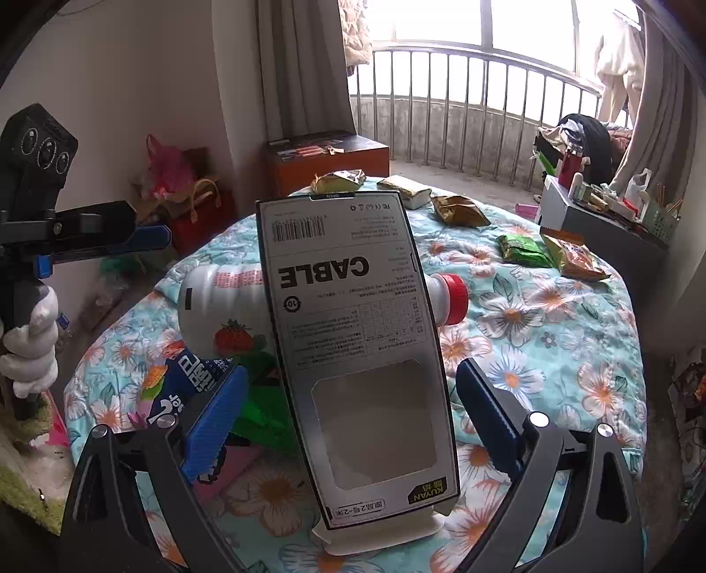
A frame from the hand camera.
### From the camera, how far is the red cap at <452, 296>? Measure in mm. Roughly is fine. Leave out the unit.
189

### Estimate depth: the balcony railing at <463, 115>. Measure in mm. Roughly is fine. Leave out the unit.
1700

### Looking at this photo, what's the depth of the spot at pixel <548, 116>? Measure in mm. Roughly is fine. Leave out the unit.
1319

